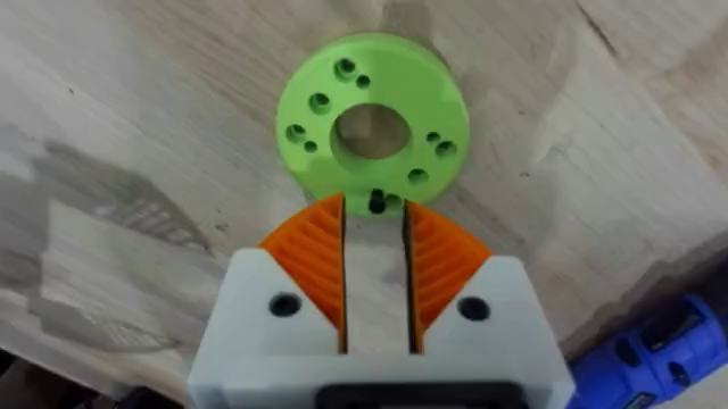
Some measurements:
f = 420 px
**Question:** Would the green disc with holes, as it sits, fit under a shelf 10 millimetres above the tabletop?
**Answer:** no

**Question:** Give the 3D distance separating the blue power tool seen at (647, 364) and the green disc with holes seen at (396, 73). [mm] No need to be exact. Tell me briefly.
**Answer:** 219 millimetres or so.

